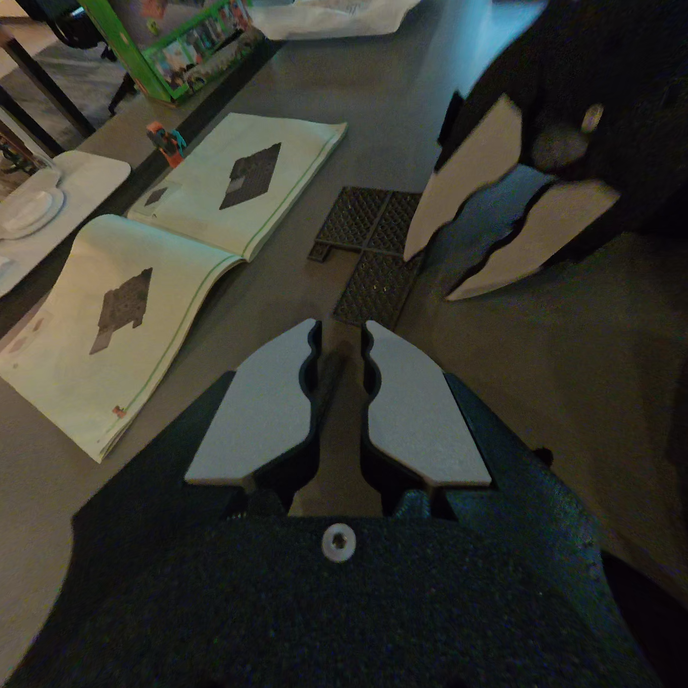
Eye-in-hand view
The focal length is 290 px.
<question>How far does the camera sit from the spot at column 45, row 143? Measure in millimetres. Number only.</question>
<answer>1340</answer>
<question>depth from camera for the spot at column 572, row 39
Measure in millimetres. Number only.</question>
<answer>112</answer>
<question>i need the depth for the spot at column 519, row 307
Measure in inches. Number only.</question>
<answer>7.9</answer>
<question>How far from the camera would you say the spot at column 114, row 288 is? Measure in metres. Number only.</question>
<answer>0.262</answer>
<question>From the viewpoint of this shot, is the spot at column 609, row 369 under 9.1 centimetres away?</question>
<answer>no</answer>
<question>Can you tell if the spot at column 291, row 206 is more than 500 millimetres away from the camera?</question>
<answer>no</answer>
